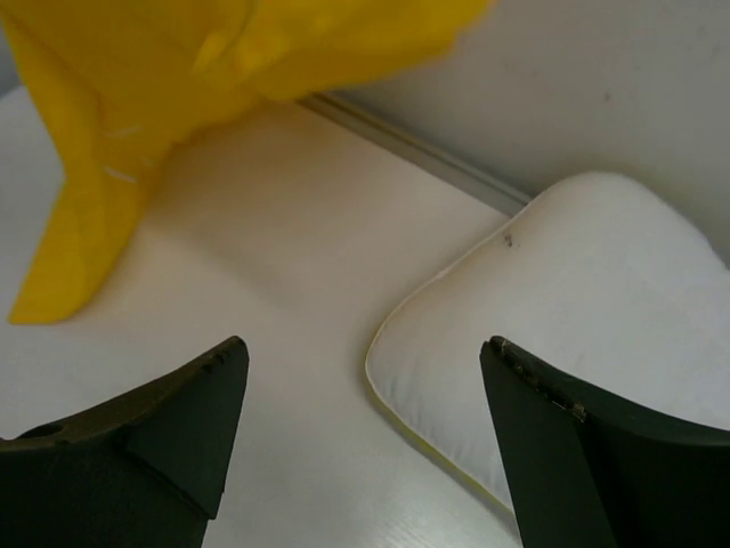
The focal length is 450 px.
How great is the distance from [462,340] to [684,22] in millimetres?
321

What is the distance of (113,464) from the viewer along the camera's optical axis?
2.76 inches

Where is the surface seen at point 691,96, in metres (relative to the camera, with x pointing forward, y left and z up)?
(0.402, -0.291, 0.164)

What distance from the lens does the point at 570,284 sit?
394mm

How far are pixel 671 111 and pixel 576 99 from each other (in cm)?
8.7

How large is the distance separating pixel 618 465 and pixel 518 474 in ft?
0.167

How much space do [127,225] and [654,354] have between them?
0.526 m

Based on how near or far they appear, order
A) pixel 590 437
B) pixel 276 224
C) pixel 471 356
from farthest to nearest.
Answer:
pixel 276 224 → pixel 471 356 → pixel 590 437

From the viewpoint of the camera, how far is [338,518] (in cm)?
37.8

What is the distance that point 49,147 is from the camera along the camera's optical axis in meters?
0.540

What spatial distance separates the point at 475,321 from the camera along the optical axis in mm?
377

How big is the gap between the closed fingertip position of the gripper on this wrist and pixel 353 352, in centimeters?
30.1

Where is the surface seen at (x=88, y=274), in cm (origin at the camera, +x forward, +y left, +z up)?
(45.7, 29.0, 0.3)

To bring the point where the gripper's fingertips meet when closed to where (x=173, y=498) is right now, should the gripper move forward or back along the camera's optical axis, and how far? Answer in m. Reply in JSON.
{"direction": "back", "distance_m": 0.057}

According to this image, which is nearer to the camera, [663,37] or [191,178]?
[663,37]

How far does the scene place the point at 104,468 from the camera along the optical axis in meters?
0.068

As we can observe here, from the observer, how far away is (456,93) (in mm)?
537

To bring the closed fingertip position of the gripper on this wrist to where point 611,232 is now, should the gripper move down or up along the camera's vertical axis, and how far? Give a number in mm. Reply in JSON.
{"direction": "up", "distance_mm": 65}

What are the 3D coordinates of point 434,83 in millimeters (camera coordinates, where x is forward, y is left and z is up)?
(546, -78, 236)

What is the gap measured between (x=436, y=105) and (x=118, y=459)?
567 millimetres

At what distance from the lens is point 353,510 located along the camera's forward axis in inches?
15.03

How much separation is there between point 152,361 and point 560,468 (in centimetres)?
42.4

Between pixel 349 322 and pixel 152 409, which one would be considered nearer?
pixel 152 409

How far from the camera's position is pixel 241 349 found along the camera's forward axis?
141 mm

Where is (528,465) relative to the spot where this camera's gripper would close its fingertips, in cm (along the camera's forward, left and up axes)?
(-4.1, -4.0, -2.2)

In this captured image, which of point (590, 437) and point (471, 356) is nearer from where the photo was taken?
point (590, 437)

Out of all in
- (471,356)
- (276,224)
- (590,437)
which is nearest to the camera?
(590,437)
